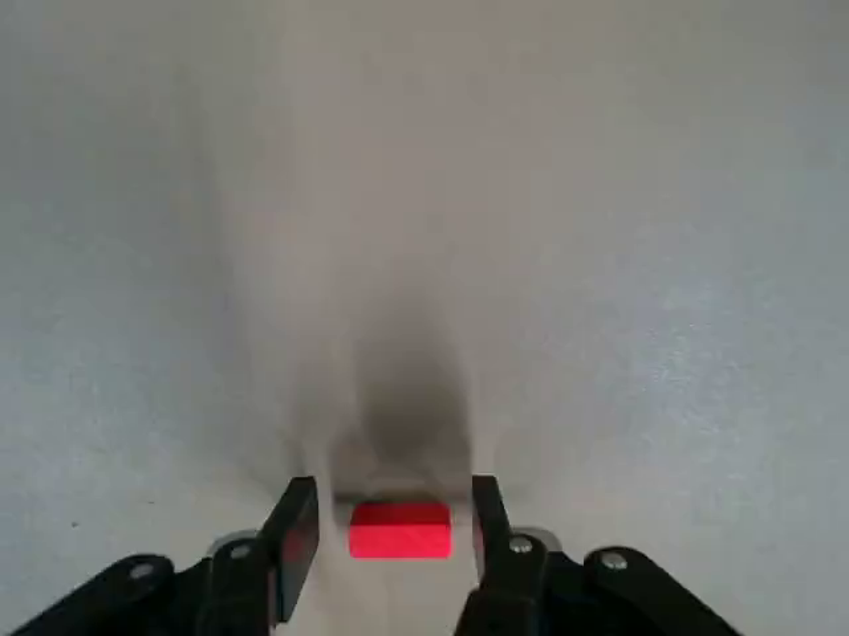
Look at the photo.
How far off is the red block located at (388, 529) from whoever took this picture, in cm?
roughly 15.5 cm
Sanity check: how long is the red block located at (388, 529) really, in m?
roughly 0.030 m
